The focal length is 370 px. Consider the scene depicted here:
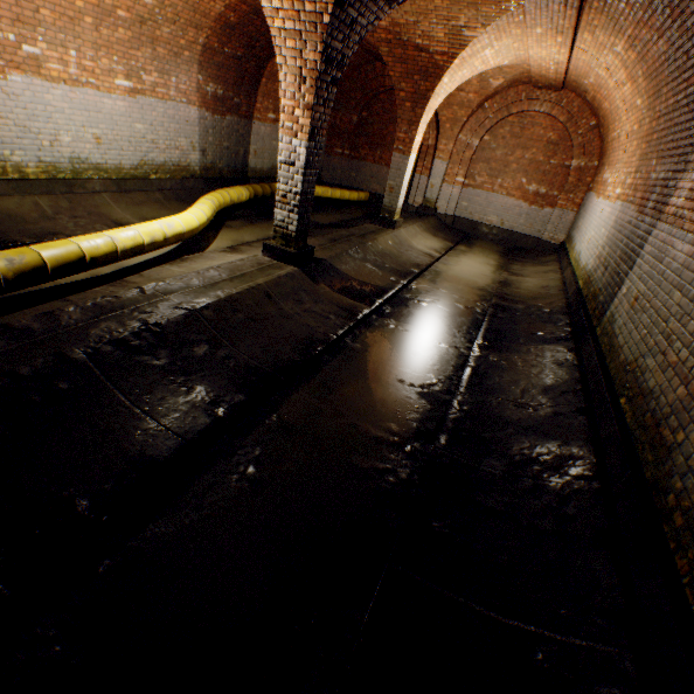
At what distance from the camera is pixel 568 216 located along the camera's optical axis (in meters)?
12.3

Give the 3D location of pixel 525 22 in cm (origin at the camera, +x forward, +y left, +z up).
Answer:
(682, -327, 595)

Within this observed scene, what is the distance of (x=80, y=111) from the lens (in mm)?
6976

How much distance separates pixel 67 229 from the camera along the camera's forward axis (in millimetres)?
6475

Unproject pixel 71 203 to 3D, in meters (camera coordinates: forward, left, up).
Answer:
(7.08, 5.24, 2.73)

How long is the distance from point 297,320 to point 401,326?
1.80 metres

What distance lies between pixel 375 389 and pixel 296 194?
3.27 meters

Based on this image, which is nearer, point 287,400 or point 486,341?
point 287,400

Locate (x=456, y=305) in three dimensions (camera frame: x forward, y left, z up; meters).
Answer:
(7.32, -2.14, 0.81)

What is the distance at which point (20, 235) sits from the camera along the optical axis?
19.3 ft

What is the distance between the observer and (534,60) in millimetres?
8561

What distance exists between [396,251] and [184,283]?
568cm

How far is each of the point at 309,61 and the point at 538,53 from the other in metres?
6.26

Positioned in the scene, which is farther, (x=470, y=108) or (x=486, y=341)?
(x=470, y=108)

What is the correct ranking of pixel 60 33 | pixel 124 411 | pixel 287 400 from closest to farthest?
pixel 124 411
pixel 287 400
pixel 60 33

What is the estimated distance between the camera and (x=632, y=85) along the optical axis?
6.60m

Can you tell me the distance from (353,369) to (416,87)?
745cm

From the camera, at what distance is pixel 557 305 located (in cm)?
717

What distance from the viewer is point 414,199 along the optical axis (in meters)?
14.4

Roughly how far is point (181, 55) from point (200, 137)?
173cm

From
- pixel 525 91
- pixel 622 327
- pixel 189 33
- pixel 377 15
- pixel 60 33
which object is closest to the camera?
pixel 622 327

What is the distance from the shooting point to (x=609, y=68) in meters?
7.26

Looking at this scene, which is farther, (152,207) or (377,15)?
(152,207)
